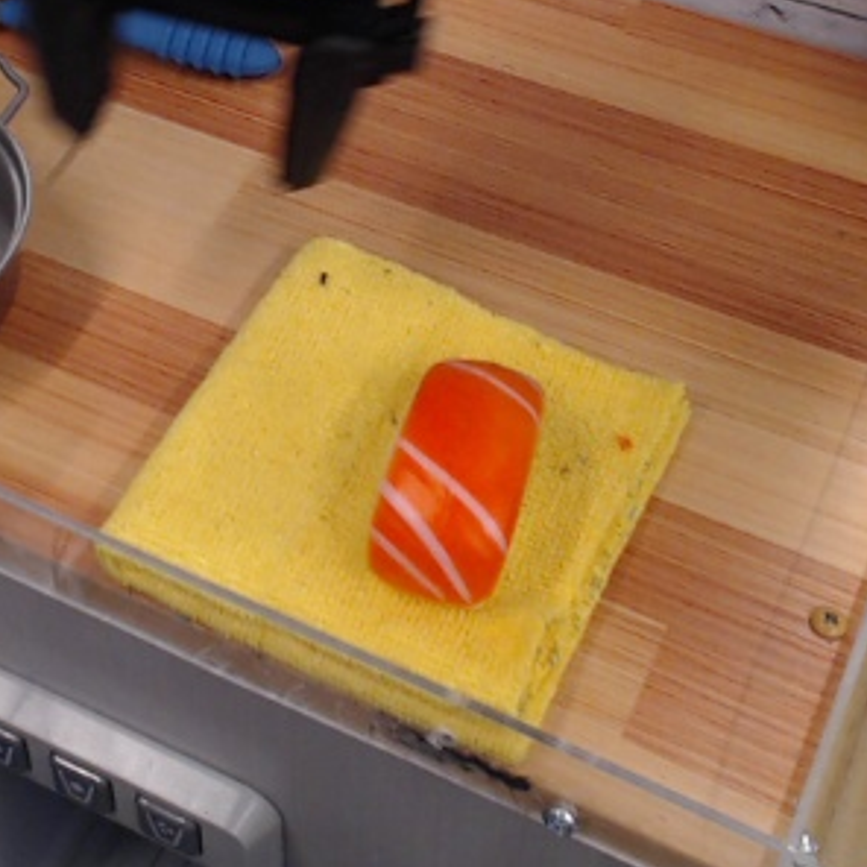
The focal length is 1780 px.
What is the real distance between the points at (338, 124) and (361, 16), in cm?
2.8
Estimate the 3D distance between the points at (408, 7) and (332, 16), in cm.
1.7
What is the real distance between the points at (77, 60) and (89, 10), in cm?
1.3
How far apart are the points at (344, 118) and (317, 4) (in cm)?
2.7
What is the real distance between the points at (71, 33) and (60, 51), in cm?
0.7
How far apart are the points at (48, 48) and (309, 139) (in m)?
0.064
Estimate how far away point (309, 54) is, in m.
0.393
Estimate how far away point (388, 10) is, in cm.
40.0
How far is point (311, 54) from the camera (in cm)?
39.3
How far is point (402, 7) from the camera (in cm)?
39.3
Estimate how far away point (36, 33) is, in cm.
40.8
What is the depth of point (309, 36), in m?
0.392
